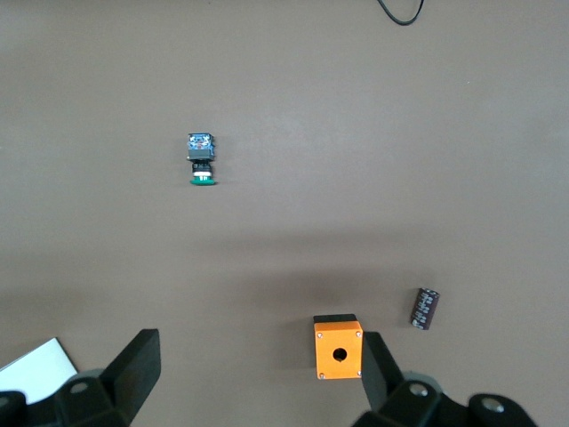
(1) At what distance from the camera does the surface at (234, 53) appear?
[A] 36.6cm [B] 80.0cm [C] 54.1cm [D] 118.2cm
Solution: C
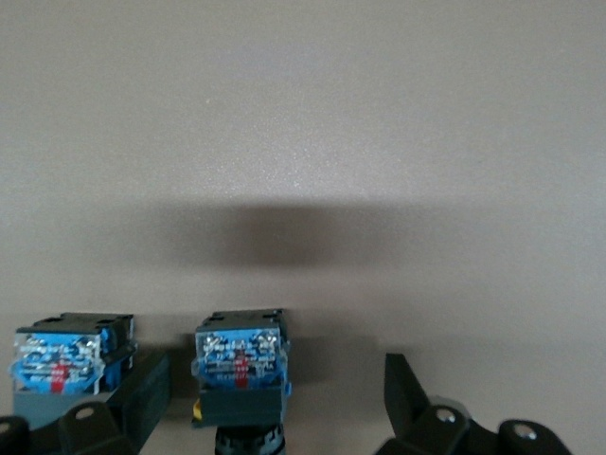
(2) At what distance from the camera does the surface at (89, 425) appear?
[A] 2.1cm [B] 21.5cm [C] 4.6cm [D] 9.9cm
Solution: D
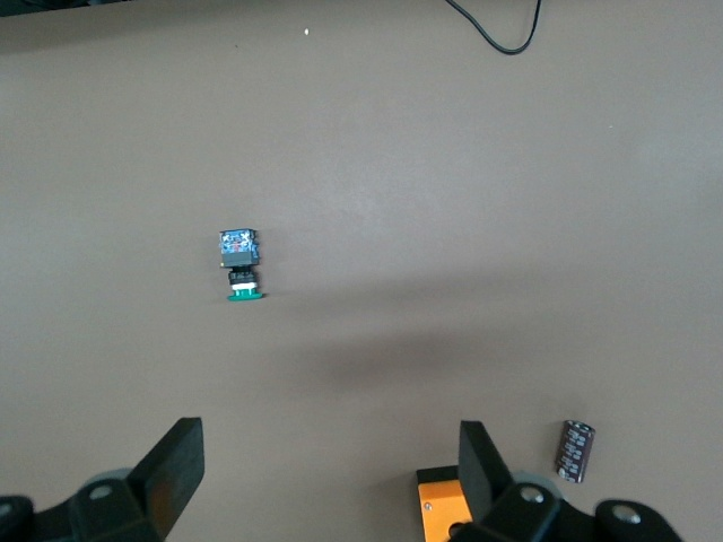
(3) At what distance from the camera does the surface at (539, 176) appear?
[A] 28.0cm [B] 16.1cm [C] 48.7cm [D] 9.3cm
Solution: C
